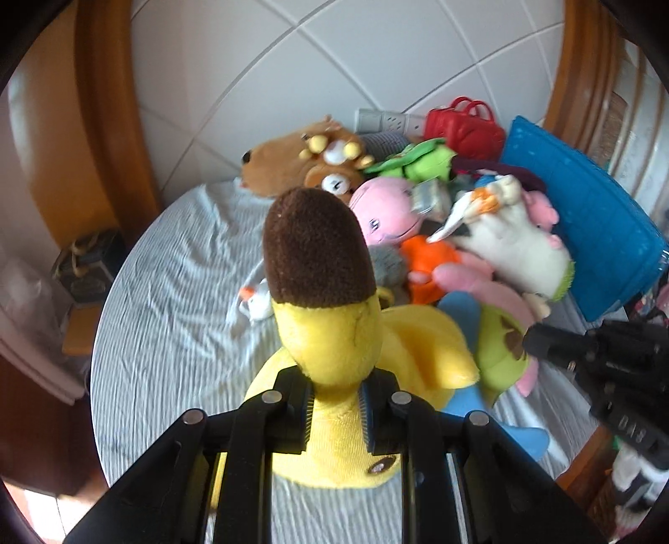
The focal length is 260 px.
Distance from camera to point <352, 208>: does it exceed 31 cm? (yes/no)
yes
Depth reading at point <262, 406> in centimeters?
7.3
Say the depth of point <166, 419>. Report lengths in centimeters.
25.5
